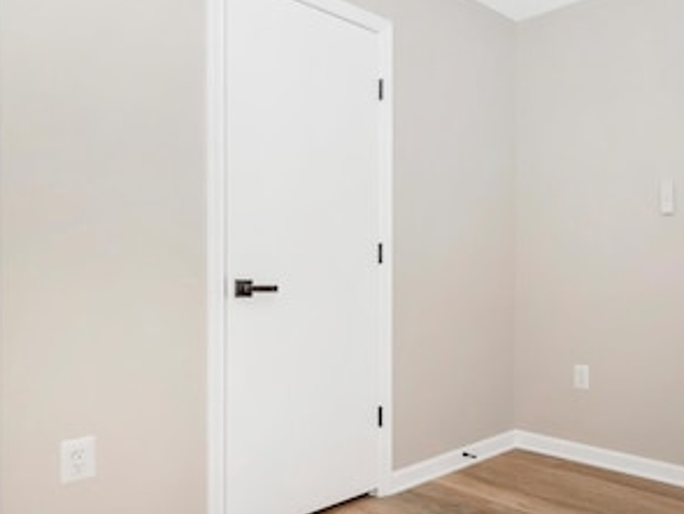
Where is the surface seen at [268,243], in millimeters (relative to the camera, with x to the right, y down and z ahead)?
(-255, -56, 2535)

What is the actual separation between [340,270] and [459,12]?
1.56m

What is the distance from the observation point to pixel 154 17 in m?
2.23

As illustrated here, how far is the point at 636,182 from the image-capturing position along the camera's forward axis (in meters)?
2.94

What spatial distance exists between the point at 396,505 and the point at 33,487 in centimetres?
139

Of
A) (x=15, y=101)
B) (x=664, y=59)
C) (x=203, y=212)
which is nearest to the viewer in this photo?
(x=15, y=101)

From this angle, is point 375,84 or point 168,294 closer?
point 168,294

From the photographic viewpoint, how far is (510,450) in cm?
343

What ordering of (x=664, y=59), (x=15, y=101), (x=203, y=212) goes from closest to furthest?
(x=15, y=101) → (x=203, y=212) → (x=664, y=59)

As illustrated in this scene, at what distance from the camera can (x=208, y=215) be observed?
7.72 feet

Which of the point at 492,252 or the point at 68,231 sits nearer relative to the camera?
the point at 68,231

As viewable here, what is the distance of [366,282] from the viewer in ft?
9.41

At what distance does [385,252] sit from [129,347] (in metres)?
1.18

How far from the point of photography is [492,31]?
3424mm

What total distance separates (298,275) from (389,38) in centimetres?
119

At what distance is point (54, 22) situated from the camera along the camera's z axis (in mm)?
2048

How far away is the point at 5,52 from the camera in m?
1.97

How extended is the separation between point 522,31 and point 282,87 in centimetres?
173

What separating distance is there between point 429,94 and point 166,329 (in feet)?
5.53

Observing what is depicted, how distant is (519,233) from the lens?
3528mm

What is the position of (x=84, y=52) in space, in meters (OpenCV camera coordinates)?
(-0.75, -0.63, 2.10)

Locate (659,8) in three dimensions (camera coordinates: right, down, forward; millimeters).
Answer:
(1565, -1227, 2841)

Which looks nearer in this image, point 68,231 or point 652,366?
point 68,231
